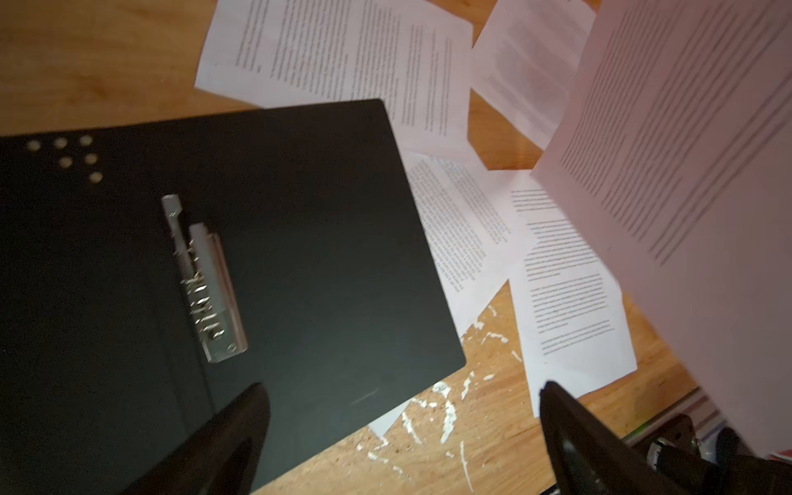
In the picture, is moving to the metal clip from the centre a move towards or away from the left edge?
A. towards
B. away from
A
Where should a highlight box go to cover the metal clip, left or right?
A. left
B. right
A
